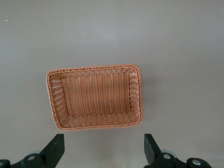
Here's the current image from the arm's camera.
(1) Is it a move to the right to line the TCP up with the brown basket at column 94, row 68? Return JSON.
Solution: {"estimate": false}
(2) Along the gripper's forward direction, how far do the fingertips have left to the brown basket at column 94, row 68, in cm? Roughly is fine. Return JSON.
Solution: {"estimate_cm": 33}
